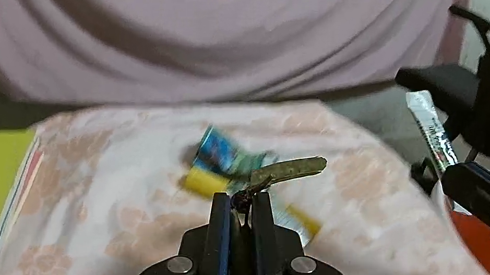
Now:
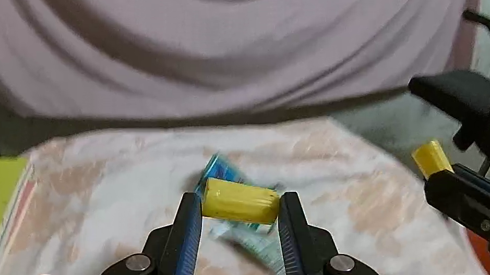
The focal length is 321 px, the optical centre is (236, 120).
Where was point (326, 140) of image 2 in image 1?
[315, 118]
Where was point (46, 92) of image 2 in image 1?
[42, 78]
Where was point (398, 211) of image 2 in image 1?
[382, 183]
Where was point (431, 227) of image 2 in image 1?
[413, 199]
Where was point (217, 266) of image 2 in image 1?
hidden
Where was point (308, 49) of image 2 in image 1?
[299, 40]
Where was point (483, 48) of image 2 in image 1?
[471, 44]
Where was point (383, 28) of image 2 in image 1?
[372, 22]
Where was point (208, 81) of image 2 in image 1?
[201, 69]
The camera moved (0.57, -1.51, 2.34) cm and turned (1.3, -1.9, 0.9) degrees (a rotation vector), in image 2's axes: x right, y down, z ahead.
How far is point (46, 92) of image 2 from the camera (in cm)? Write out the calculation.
In image 1: (42, 78)
Lens distortion: too large to triangulate
Depth ~ 78.1 cm
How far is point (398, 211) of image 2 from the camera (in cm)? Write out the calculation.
In image 1: (382, 183)
Lens distortion: too large to triangulate
Depth ~ 24.1 cm
